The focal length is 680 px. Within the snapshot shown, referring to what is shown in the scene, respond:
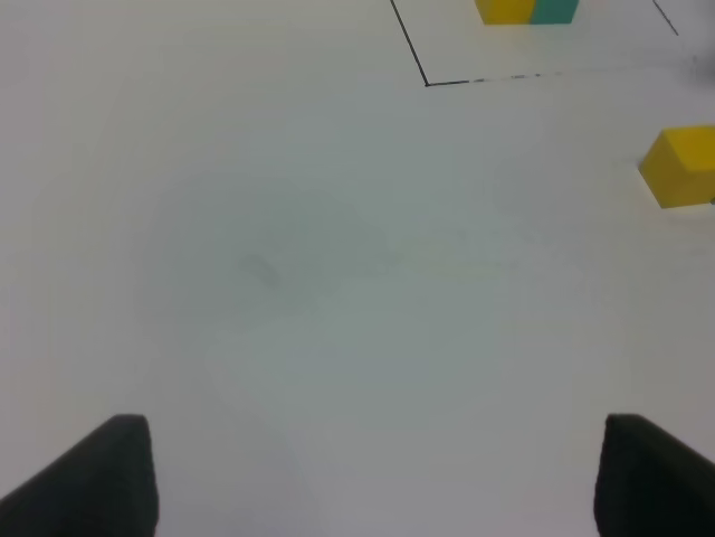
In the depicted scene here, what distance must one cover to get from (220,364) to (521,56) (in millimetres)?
347

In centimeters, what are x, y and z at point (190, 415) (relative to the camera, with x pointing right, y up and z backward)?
(-8.8, -7.2, -34.7)

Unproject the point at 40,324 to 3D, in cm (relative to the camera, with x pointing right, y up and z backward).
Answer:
(-17.4, -2.8, -36.9)

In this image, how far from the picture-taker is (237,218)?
0.423m

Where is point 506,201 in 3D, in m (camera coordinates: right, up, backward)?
(0.095, 0.048, -0.452)

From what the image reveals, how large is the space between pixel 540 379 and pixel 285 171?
0.209 m

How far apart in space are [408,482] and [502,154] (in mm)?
245

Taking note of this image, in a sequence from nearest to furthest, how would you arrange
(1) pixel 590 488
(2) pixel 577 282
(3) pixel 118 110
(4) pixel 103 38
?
(1) pixel 590 488 < (2) pixel 577 282 < (3) pixel 118 110 < (4) pixel 103 38

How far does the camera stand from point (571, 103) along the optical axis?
0.515 m

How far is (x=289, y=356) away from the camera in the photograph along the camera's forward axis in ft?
1.222

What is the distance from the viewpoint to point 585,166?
1.570ft

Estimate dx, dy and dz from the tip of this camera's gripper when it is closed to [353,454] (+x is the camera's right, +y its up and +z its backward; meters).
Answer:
(-0.008, -0.062, -0.221)

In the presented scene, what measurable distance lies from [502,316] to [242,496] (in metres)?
0.178

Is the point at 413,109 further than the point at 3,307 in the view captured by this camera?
Yes

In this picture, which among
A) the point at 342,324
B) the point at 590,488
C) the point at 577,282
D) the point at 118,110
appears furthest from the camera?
the point at 118,110

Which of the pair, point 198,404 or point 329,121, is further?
point 329,121

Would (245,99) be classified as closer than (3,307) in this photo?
No

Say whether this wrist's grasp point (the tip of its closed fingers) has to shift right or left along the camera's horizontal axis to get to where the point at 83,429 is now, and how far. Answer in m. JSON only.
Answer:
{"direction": "left", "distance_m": 0.142}

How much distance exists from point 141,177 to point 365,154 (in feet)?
0.485

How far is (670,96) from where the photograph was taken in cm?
53.0

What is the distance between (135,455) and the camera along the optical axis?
0.102 m

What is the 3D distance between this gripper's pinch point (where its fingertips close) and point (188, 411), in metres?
0.247

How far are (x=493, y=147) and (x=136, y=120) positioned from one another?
0.809 ft

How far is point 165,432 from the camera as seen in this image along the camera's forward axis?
10.9 centimetres

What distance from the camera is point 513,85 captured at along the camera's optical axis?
20.49 inches

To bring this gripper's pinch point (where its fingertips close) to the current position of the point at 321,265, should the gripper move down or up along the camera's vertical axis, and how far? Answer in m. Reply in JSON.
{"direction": "up", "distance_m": 0.035}

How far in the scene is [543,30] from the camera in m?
0.563
